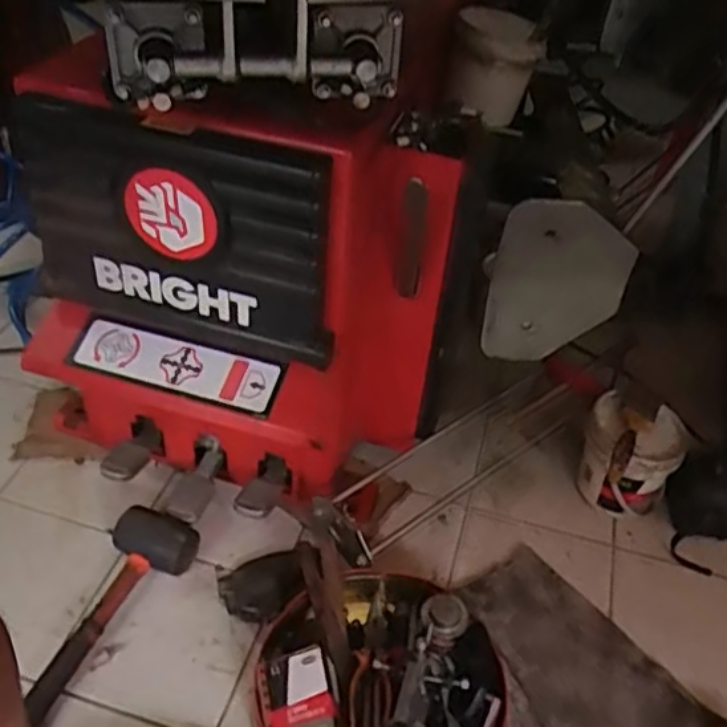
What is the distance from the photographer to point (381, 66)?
0.682m

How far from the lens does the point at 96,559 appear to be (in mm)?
953

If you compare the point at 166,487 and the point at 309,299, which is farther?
the point at 166,487

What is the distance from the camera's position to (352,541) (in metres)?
0.896

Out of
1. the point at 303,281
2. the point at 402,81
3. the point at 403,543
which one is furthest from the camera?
the point at 403,543

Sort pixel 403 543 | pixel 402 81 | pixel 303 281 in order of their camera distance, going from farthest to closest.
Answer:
1. pixel 403 543
2. pixel 402 81
3. pixel 303 281

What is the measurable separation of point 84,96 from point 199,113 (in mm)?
151

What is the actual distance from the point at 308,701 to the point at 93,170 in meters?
0.586

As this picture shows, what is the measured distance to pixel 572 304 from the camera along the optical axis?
0.980 meters

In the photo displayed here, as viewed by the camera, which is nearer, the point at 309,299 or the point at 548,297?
the point at 309,299

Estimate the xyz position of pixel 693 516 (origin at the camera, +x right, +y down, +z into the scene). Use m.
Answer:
(0.448, 0.208, 1.051)

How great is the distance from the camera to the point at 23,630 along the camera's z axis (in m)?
0.885

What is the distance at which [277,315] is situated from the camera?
0.819m

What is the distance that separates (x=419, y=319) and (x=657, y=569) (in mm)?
464

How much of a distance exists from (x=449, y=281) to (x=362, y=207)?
5.80 inches

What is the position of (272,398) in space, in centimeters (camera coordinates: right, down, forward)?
(-9.9, 3.8, 84.0)

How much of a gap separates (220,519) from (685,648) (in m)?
0.594

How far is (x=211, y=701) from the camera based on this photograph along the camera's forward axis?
32.96 inches

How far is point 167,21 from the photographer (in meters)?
0.631

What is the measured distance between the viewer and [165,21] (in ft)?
2.074

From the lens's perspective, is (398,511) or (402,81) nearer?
(402,81)

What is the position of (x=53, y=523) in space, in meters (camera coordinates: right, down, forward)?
(-0.398, 0.206, 0.995)

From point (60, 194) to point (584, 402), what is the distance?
709mm
